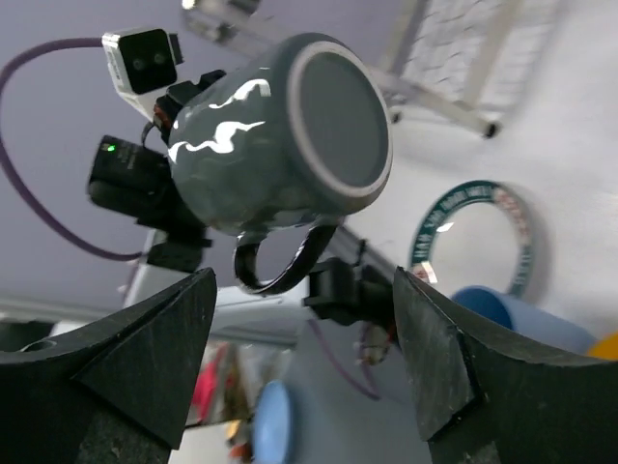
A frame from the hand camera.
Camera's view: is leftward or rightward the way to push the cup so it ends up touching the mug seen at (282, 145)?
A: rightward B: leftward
B

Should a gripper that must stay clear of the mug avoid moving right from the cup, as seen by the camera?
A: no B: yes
A

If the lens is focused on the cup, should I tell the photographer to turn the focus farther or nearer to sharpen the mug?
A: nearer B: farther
A

